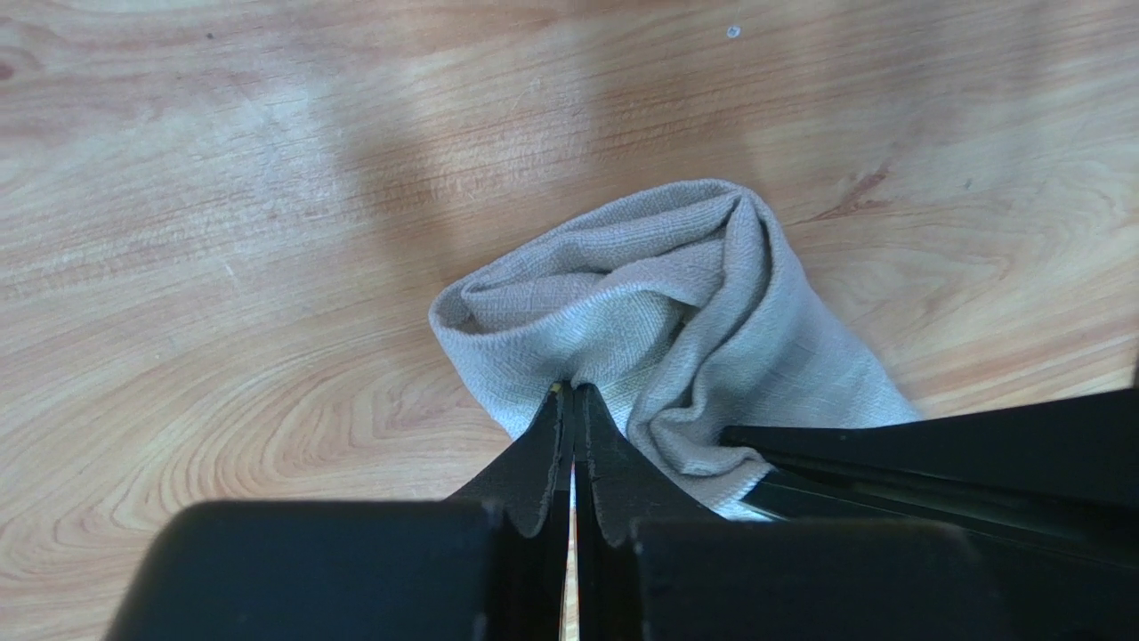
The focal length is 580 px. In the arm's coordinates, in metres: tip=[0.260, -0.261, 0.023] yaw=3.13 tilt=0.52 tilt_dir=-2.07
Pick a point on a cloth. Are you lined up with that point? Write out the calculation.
Cloth: at (654, 304)
Going straight down, the gripper lands at: (561, 374)
Gap right in the picture ≈ 0.016 m
Gap up in the picture ≈ 0.029 m
Picture right, in the arm's axes = (cos(yaw), sin(yaw)) = (cos(3.13), sin(3.13)) = (-1.000, 0.012)
Picture up, in the arm's axes = (-sin(yaw), cos(yaw)) = (-0.012, -1.000)
Move = gap right · picture right + gap up · picture up = 0.016 · (-1.000, 0.012) + 0.029 · (-0.012, -1.000) = (-0.016, -0.029) m
New position = tip + move = (0.260, -0.261) + (-0.016, -0.029) = (0.244, -0.290) m
Distance to move = √((-0.016)² + (-0.029)²) = 0.033 m
Lined up (within 0.02 m)? 0.033 ≥ 0.02, so no
